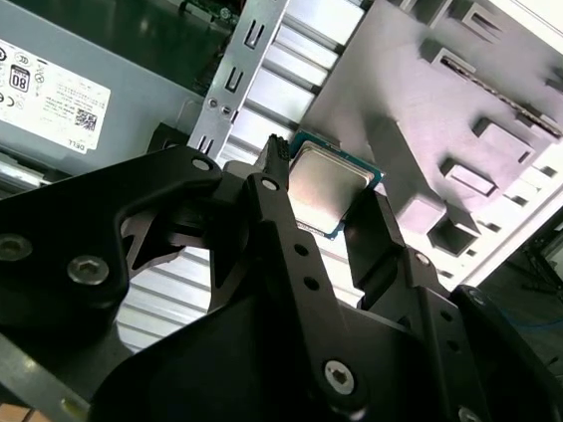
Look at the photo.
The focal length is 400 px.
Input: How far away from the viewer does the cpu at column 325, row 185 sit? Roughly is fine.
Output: About 15 centimetres
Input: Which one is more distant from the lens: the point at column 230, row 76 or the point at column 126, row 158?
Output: The point at column 126, row 158
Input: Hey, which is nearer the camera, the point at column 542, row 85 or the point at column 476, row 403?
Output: The point at column 476, row 403
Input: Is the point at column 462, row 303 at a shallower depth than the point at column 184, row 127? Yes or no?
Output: Yes
